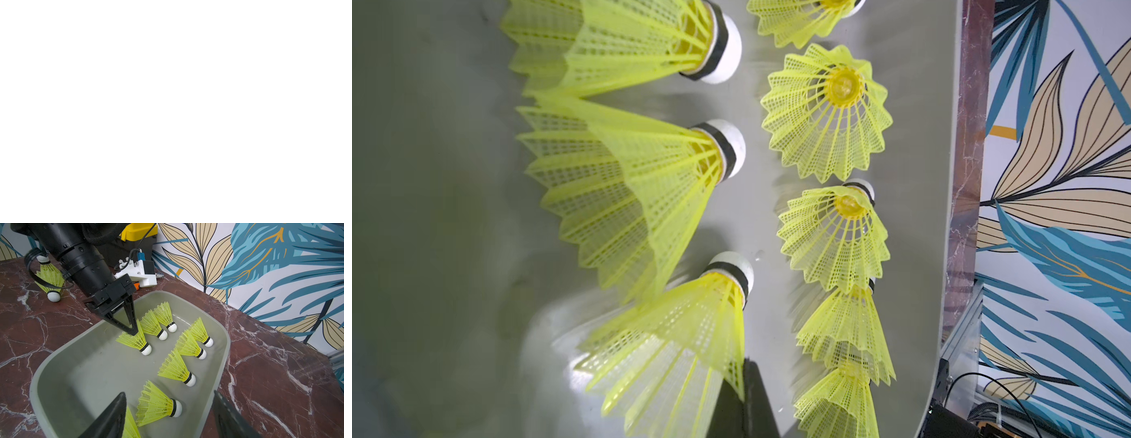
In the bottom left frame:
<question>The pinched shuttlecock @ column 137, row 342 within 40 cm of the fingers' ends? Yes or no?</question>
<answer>yes</answer>
